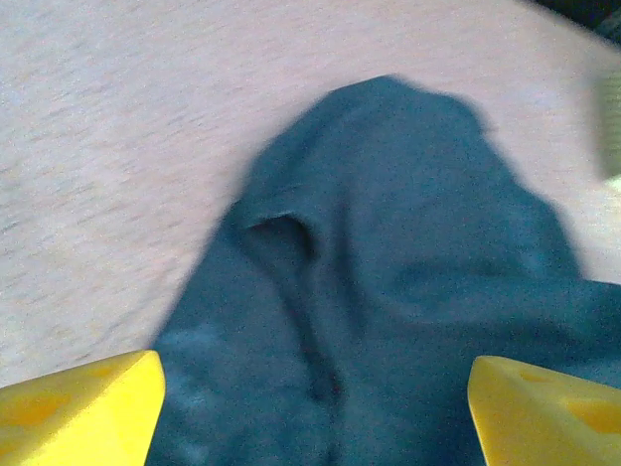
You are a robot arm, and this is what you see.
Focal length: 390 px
Depth estimate for the spot at (x=243, y=380), please. approximately 9.2 in
Depth estimate for the spot at (x=17, y=376), please. approximately 7.9 in
Depth estimate for the spot at (x=571, y=216), please. approximately 16.4 in
Depth estimate for the spot at (x=218, y=201), please. approximately 10.8 in
Depth estimate for the spot at (x=350, y=437), please. approximately 8.8 in
Depth estimate for the spot at (x=597, y=346), please. approximately 9.9 in
For the log: distance between the spot at (x=218, y=201) and the spot at (x=243, y=380)? approximately 4.8 in
How far is the spot at (x=282, y=267) from where the picture was taken? approximately 10.2 in
